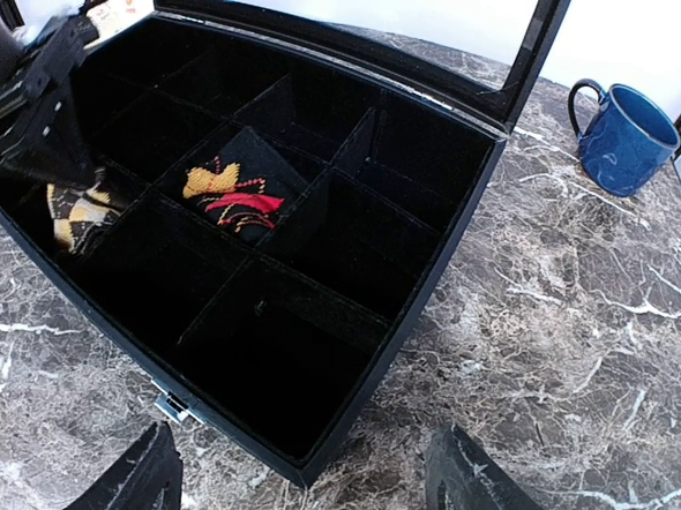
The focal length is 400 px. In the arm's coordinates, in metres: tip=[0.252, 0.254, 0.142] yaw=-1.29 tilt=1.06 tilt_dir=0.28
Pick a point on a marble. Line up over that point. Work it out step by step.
Marble: pixel (544, 346)
Where the gripper would land: (300, 490)
Offset right in the picture ~ 0.173 m
Offset up in the picture ~ 0.087 m
Picture right, in the arm's axes = (cos(yaw), sin(yaw)) = (cos(-1.29), sin(-1.29)) = (0.277, -0.961)
Picture up, in the arm's axes = (-sin(yaw), cos(yaw)) = (0.961, 0.277)
Move = offset right * picture right + offset up * picture up = 0.173 * (0.277, -0.961) + 0.087 * (0.961, 0.277) = (0.132, -0.142) m
New position = tip + move = (0.252, 0.254) + (0.132, -0.142) = (0.384, 0.112) m
Length of the move = sqrt(0.132**2 + (-0.142)**2) = 0.194 m
Lined up to begin with (within 0.02 m)? 0.194 >= 0.02, so no
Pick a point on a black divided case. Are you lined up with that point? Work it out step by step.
Black divided case: pixel (267, 339)
Where the gripper would land: (300, 490)
Offset right in the picture ~ -0.020 m
Offset up in the picture ~ 0.095 m
Picture right, in the arm's axes = (cos(yaw), sin(yaw)) = (cos(-1.29), sin(-1.29)) = (0.277, -0.961)
Picture up, in the arm's axes = (-sin(yaw), cos(yaw)) = (0.961, 0.277)
Move = offset right * picture right + offset up * picture up = -0.020 * (0.277, -0.961) + 0.095 * (0.961, 0.277) = (0.086, 0.046) m
New position = tip + move = (0.252, 0.254) + (0.086, 0.046) = (0.338, 0.300) m
Length of the move = sqrt(0.086**2 + 0.046**2) = 0.098 m
Lined up (within 0.02 m)? 0.098 >= 0.02, so no
